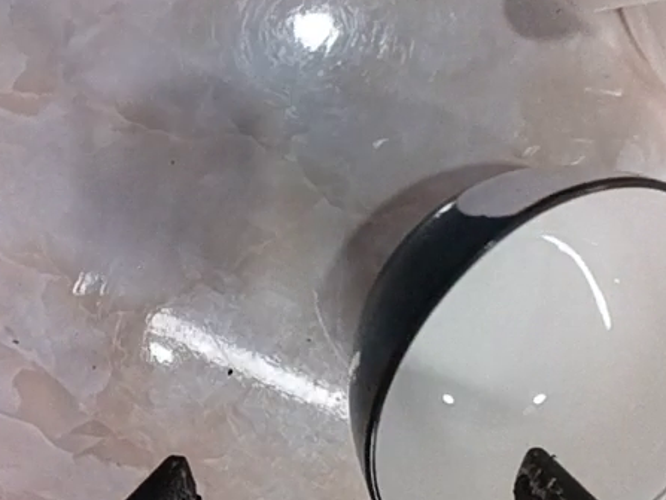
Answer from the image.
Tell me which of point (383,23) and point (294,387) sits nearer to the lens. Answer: point (383,23)
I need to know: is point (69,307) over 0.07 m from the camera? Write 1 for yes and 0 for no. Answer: 1
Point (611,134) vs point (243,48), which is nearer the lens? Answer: point (243,48)
